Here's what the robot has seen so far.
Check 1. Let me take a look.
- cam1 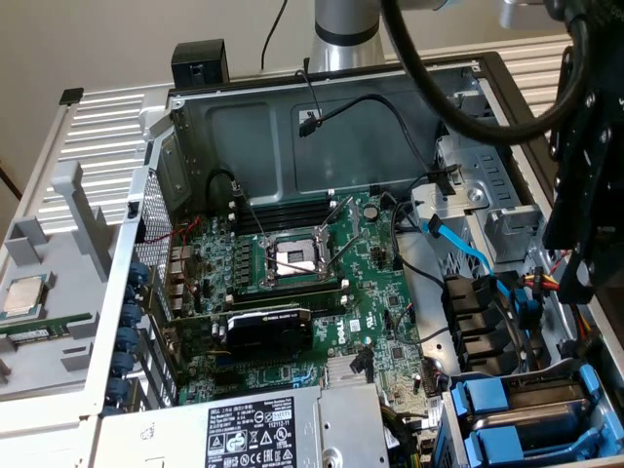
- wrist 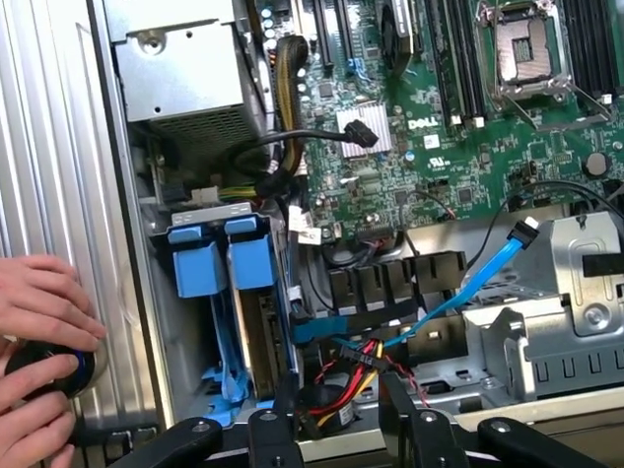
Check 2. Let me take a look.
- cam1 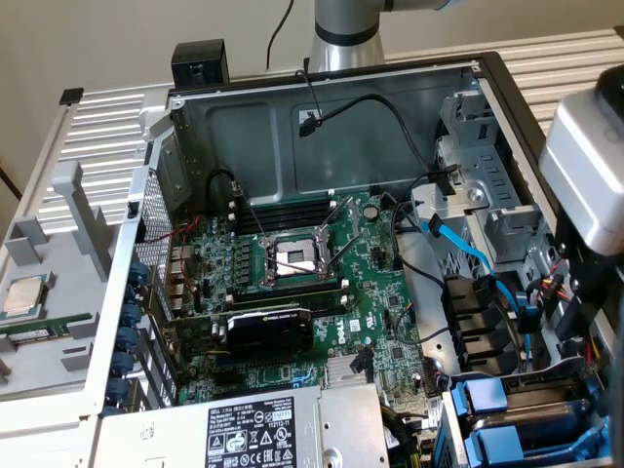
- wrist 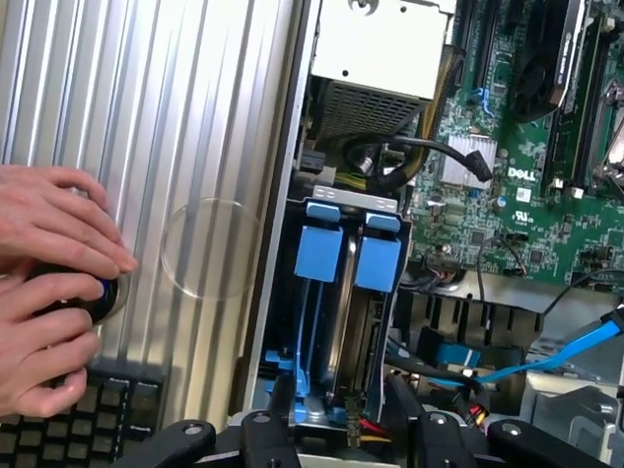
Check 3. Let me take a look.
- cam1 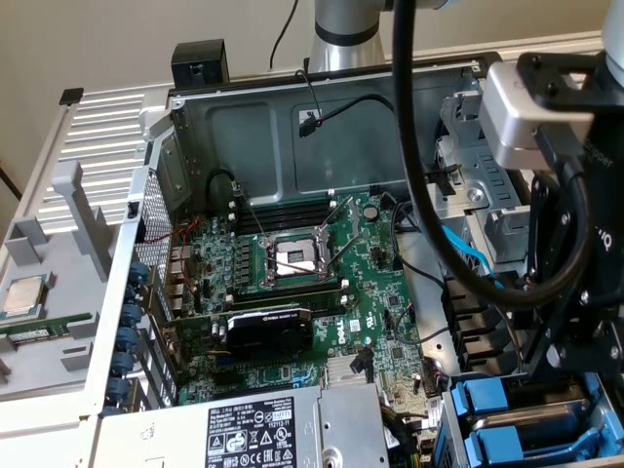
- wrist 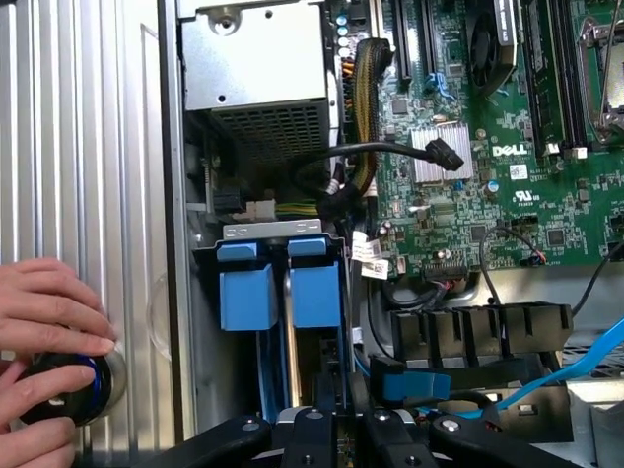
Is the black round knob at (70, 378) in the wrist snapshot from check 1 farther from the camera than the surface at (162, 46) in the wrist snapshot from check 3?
yes
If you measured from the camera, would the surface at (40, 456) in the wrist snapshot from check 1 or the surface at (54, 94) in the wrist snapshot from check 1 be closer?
surface at (40, 456) in the wrist snapshot from check 1
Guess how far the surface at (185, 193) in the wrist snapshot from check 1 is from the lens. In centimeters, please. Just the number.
23.7
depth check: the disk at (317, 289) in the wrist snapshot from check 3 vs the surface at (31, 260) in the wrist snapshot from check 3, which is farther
surface at (31, 260) in the wrist snapshot from check 3
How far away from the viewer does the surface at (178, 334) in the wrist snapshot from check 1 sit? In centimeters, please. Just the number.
23.4
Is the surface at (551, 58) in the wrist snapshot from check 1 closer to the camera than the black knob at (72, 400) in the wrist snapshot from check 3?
no
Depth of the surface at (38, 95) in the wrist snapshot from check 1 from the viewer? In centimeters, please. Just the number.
38.0
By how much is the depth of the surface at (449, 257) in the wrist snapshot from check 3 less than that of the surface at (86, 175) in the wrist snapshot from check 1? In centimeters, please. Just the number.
7.4
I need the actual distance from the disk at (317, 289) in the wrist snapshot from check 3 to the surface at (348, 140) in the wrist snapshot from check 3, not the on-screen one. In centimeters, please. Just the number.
17.6
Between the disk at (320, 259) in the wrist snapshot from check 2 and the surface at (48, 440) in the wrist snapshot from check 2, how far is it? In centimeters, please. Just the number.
29.6
